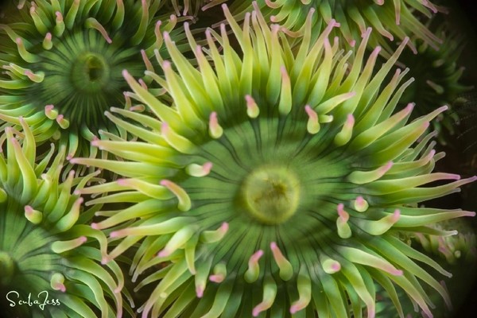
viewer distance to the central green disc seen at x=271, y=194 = 31.6 centimetres
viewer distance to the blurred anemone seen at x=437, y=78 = 36.2 centimetres
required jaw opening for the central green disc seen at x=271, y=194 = 2.2 centimetres
